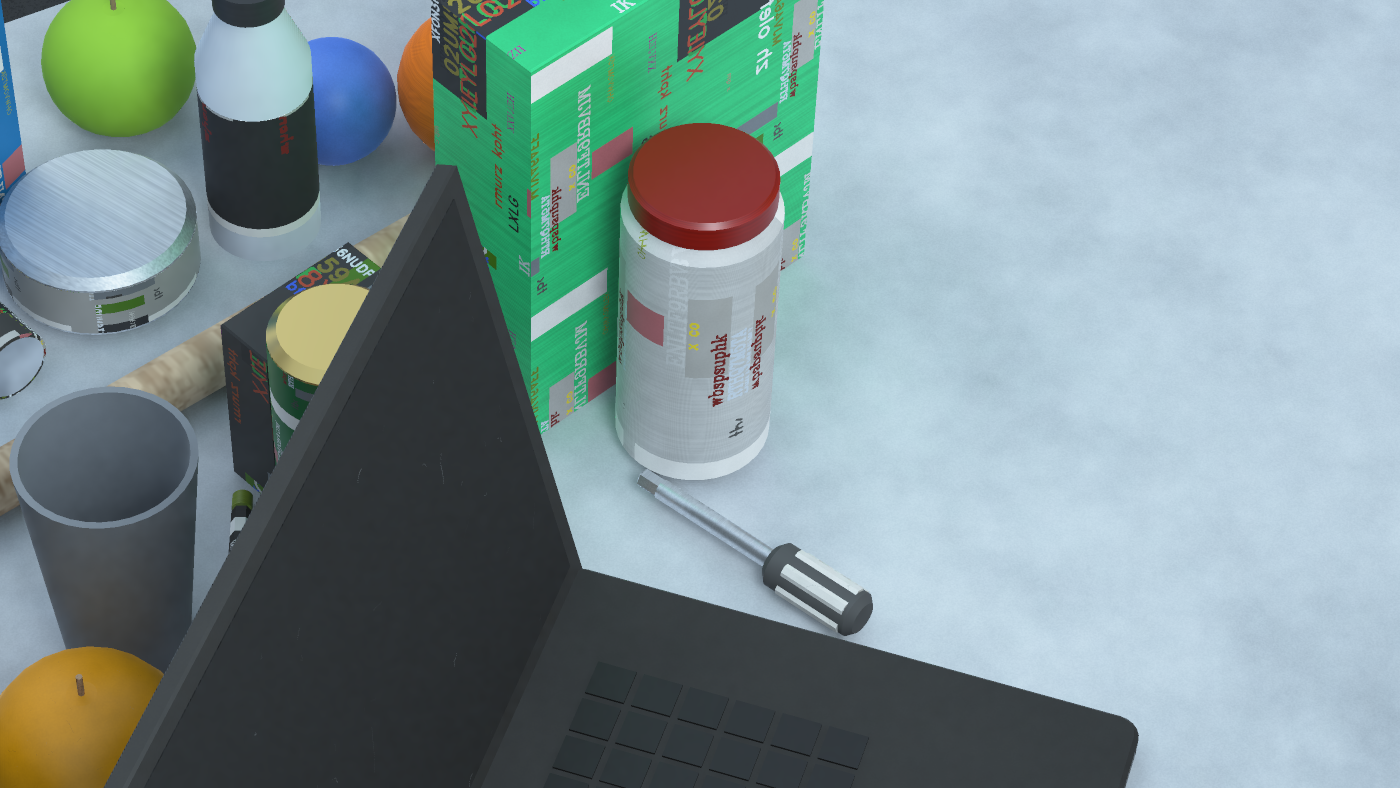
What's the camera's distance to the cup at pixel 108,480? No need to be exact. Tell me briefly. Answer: The camera is 1.4 metres from the cup at pixel 108,480.
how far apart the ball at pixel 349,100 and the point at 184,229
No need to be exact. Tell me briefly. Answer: roughly 0.1 metres
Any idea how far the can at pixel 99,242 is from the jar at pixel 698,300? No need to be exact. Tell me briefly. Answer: Estimated: 0.3 metres.
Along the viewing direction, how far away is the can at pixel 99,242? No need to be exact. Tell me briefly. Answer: Looks like 1.6 metres.
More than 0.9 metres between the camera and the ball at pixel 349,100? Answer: Yes
